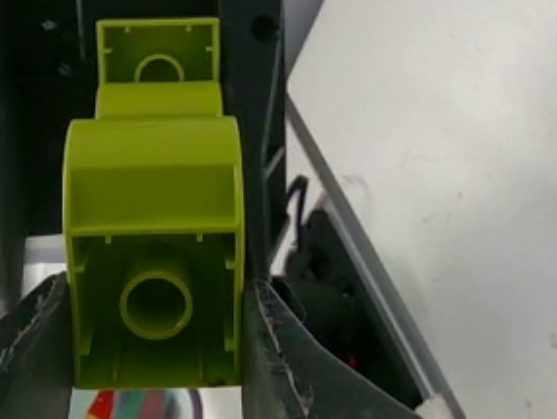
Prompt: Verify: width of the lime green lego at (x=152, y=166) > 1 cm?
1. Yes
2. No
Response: 1

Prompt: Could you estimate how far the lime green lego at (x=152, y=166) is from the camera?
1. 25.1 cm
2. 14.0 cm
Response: 2

